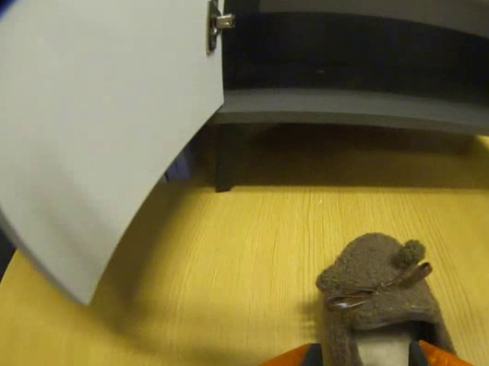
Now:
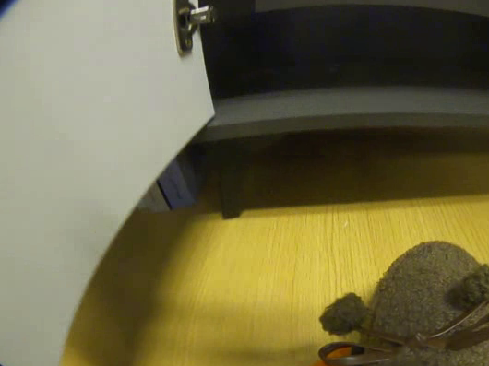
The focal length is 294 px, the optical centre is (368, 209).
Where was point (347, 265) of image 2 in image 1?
[319, 234]
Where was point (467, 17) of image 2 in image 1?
[449, 32]
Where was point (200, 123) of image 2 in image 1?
[212, 110]
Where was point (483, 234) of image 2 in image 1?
[434, 221]
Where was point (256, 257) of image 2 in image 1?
[244, 225]
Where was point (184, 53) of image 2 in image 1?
[210, 53]
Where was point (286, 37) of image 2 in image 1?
[285, 37]
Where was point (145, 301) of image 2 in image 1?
[143, 257]
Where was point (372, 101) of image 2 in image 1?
[353, 104]
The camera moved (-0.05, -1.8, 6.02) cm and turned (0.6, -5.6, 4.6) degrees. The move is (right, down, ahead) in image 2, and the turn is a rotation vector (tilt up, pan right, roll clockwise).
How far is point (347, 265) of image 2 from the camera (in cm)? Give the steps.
Match in image 1: (319, 234)
Lens distortion: too large to triangulate
Depth by eye ≈ 25.3 cm
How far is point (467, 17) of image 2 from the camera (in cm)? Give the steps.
Match in image 1: (449, 32)
Lens distortion: too large to triangulate
Depth by eye ≈ 37.3 cm
